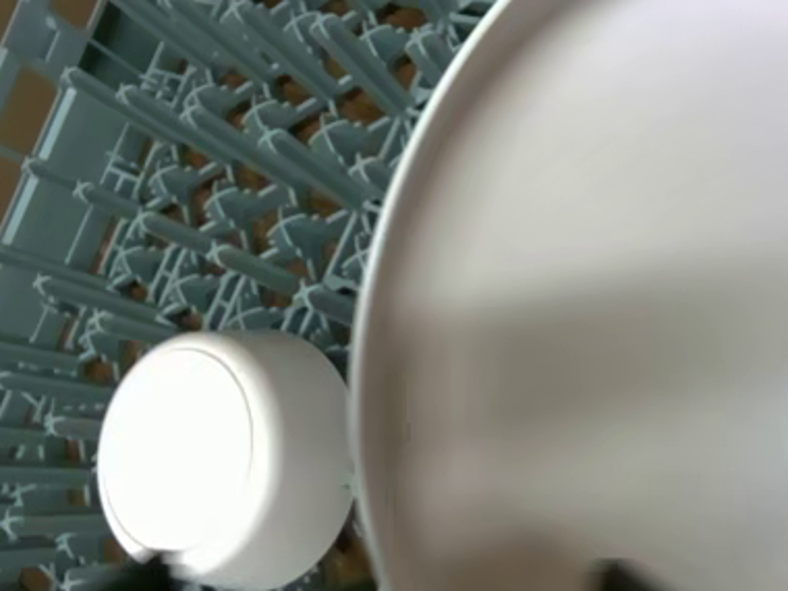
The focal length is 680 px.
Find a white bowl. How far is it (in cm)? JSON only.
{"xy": [222, 463], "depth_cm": 25.8}
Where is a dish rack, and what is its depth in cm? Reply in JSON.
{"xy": [235, 86], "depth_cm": 42.9}
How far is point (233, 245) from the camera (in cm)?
39.7
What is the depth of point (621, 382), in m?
0.172
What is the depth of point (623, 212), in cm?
16.5
